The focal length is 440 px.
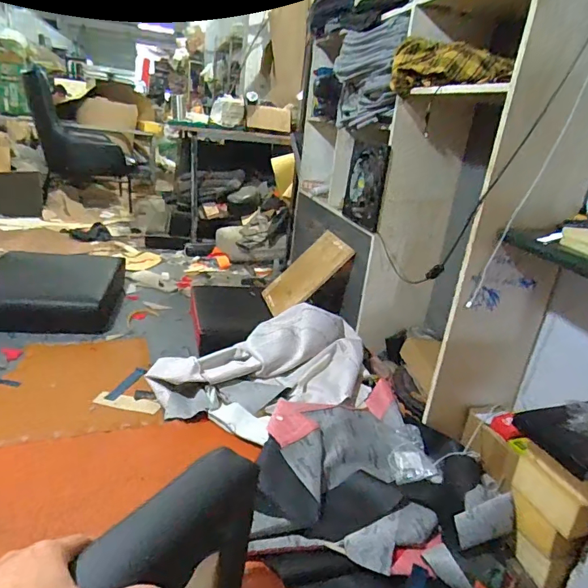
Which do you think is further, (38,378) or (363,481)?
(38,378)

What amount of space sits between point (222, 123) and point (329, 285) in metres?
1.38

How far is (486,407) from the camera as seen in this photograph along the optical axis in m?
1.28

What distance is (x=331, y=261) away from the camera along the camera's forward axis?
68.64 inches

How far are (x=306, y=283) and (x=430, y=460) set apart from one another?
0.81 meters

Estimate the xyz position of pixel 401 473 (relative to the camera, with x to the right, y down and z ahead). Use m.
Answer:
(0.282, 0.469, 1.151)

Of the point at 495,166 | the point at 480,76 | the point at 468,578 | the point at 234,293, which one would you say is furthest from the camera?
the point at 234,293

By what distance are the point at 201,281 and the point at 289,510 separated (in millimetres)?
1463

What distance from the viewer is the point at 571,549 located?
2.855 feet

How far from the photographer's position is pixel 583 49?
966mm

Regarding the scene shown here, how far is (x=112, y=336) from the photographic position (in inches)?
66.73

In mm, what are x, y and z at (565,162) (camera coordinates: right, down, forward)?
(685, -331, 1113)

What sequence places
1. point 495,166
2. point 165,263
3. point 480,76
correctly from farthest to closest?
point 165,263, point 480,76, point 495,166

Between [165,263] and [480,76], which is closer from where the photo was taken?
[480,76]

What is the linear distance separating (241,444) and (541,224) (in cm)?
99.8

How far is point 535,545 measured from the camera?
3.043 ft

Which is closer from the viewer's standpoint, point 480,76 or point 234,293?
point 480,76

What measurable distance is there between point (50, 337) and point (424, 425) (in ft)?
4.43

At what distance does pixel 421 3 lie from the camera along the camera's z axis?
1.34 meters

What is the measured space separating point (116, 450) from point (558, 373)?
3.886 feet

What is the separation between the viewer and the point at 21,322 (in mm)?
1654

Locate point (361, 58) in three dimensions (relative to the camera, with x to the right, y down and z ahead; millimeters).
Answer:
(244, -859, 1605)

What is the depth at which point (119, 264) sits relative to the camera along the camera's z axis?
6.997 feet
